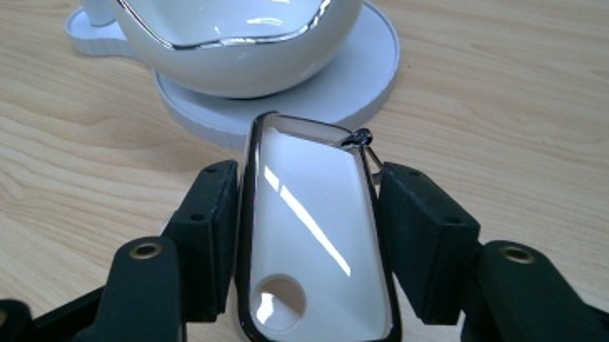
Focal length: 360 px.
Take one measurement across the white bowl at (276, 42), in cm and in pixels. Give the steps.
True size ≈ 10.7 cm
Opposite edges: (127, 38), (344, 38)
Apparent size = 344 - 127 = 217 px
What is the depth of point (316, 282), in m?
0.09
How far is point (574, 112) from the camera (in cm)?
21.7
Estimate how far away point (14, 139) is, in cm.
23.6
